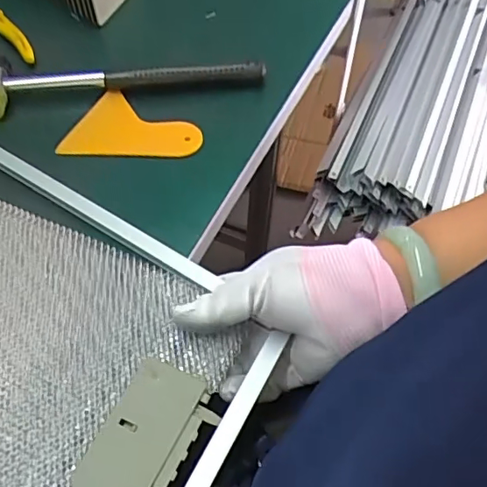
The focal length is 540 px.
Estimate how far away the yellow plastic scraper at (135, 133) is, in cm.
42.5
